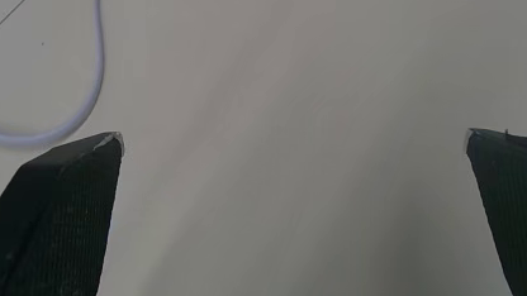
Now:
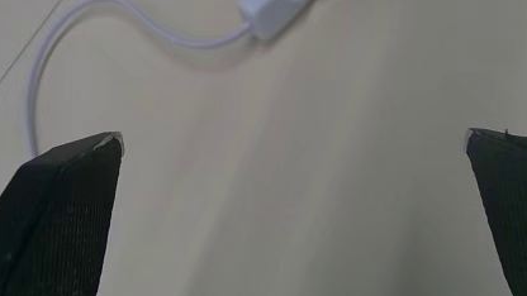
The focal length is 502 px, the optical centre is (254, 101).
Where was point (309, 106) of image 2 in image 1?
[392, 26]
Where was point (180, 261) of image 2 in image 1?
[235, 153]
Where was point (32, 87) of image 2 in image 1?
out of view
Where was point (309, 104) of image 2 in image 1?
[392, 24]
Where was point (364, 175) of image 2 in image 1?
[441, 100]
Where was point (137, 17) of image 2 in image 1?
out of view
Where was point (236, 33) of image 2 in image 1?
out of view
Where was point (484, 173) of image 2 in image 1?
on the gripper
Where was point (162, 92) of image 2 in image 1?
out of view
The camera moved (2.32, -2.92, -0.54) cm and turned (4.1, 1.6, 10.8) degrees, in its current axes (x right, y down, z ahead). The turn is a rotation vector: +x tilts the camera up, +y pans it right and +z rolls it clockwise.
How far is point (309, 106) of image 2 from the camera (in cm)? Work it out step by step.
Match in image 1: (392, 26)
Lens distortion: small
Without the rotation = (392, 26) rotated by (-4.1, -1.6, -10.8) degrees = (363, 40)
Parallax in y = 40 - 106 = -66 px
Pixels from centre = 40 - 101 = -61 px
Depth = (focal length * move down - pixels from centre * move ahead) / parallax = (502 * (-2.92) - (-61) * (-0.54)) / (-66) = (-1465.84 - 32.94) / (-66) = -1498.78 / (-66) = 22.7 cm
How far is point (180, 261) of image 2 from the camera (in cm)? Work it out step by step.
Match in image 1: (235, 153)
Lens distortion: small
Without the rotation = (235, 153) rotated by (-4.1, -1.6, -10.8) degrees = (234, 194)
Parallax in y = 194 - 261 = -67 px
Pixels from centre = 194 - 101 = 93 px
Depth = (focal length * move down - pixels from centre * move ahead) / parallax = (502 * (-2.92) - 93 * (-0.54)) / (-67) = (-1465.84 - (-50.22)) / (-67) = -1415.62 / (-67) = 21.1 cm
